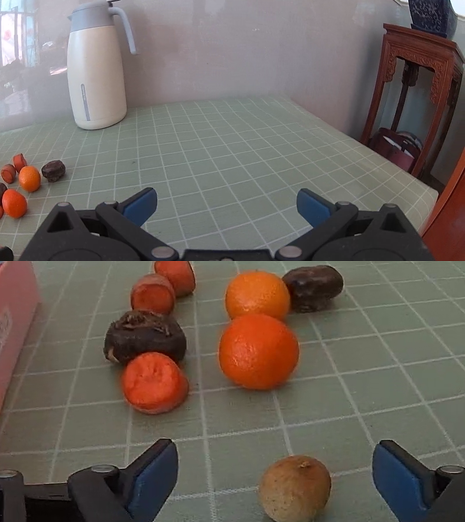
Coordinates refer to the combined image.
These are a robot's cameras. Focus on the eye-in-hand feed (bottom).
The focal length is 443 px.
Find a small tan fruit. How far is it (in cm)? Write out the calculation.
Position in the image: (295, 490)
Opposite edges: (258, 490), (331, 490)
Size in pixels = 331 - 258 = 73 px
Physical size ≈ 2.6 cm
Distance = focal length × physical size / size in pixels = 443 × 2.6 / 73 = 15.8 cm
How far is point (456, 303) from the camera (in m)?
0.306
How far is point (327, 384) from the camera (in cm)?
23.3
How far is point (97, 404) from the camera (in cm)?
22.0
